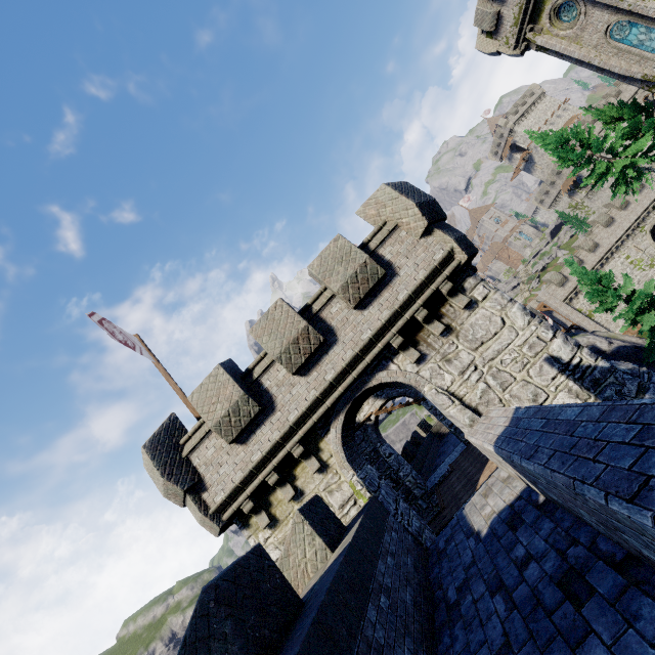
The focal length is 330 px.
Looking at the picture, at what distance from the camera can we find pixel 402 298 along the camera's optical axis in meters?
8.95

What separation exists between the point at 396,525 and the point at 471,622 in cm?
345

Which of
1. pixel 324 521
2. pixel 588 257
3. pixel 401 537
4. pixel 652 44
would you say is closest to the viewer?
pixel 324 521

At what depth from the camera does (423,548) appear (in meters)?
7.77

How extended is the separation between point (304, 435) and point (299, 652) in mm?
6010

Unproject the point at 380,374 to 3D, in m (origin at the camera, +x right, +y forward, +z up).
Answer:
(1.46, 9.05, -1.29)

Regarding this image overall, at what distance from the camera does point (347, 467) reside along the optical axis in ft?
28.5

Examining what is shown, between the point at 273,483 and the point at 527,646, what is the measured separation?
655 centimetres

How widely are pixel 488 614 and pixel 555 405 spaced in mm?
2805

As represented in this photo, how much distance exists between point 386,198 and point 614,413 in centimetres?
801

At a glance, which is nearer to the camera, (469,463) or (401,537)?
(401,537)

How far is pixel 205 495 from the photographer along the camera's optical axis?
9.02 metres

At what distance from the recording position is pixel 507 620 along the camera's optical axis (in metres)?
3.83

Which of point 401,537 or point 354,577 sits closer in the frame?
point 354,577

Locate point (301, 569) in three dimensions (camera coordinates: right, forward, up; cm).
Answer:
(-48, 600, -443)

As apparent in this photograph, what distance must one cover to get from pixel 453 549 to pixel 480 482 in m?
3.92

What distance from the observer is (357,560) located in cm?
496

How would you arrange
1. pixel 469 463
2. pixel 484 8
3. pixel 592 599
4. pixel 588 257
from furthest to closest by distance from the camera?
pixel 588 257 > pixel 484 8 > pixel 469 463 > pixel 592 599

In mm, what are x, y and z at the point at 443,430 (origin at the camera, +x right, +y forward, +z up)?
(8928, 25172, -7906)

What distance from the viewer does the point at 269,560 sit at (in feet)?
14.9

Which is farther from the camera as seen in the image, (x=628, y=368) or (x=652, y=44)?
(x=652, y=44)

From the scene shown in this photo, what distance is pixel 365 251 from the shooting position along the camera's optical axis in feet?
31.5

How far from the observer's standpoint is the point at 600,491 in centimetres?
228
